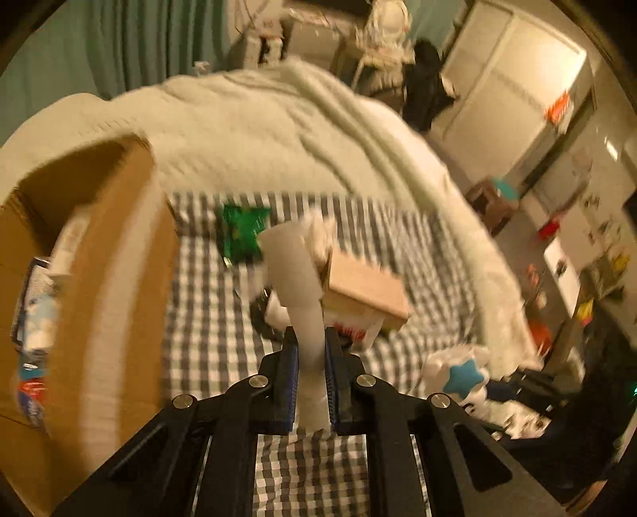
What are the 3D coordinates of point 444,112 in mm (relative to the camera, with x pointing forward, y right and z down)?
(1891, 1436, -1692)

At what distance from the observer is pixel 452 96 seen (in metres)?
1.206

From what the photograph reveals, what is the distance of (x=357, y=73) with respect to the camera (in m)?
1.500

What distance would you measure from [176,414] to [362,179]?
40.5cm

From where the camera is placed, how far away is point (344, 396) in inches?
3.04

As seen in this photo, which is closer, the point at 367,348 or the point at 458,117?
the point at 367,348

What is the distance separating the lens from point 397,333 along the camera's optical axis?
0.272 metres

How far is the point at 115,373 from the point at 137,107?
0.586m

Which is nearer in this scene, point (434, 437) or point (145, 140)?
point (434, 437)

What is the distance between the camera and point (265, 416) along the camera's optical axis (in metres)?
0.069

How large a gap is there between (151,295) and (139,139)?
124 mm

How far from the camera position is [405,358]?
25.0 cm

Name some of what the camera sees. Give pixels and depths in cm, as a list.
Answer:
- pale white tube (297, 275): 10.5 cm
- green foil packet (241, 233): 27.9 cm
- checked bedsheet (207, 302): 25.6 cm
- tan ridged block (368, 288): 26.1 cm
- open cardboard box (120, 255): 11.7 cm

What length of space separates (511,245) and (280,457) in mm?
2283

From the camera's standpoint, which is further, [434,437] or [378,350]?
[378,350]

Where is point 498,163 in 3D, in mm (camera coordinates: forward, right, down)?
(1548, 1695, -972)

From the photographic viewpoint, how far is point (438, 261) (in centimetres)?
37.5

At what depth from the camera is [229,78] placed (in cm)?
49.5
